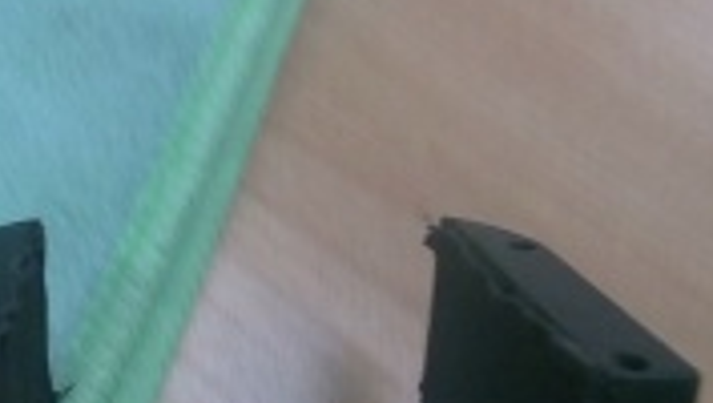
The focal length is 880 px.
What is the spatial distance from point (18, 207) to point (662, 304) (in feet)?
0.32

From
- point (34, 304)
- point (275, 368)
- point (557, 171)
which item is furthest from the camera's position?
point (557, 171)

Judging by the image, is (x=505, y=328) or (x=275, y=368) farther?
(x=275, y=368)

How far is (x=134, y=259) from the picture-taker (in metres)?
0.12

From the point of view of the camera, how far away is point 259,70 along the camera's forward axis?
145mm

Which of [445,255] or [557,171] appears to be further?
[557,171]

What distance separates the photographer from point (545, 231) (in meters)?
0.14

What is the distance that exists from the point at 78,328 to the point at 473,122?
72 mm

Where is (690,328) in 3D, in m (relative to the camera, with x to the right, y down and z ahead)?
(0.048, 0.019, 0.143)

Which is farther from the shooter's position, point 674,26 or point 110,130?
point 674,26

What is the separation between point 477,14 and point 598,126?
28 millimetres

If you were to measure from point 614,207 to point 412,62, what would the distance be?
3.9cm

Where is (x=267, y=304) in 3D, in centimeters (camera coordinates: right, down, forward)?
(-1.3, 1.5, 12.8)

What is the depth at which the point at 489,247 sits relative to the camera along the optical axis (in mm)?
94

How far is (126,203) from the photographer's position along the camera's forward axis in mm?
129

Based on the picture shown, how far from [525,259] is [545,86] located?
7.1 centimetres

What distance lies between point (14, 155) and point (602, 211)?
0.09 m

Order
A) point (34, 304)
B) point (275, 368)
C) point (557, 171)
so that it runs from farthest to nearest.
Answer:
1. point (557, 171)
2. point (275, 368)
3. point (34, 304)

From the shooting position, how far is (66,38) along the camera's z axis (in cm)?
13.9

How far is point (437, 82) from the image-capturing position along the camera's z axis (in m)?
0.15

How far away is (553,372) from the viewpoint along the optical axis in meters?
0.08

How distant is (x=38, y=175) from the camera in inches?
5.01

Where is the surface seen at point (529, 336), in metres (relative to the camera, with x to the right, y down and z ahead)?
(0.015, 0.012, 0.081)
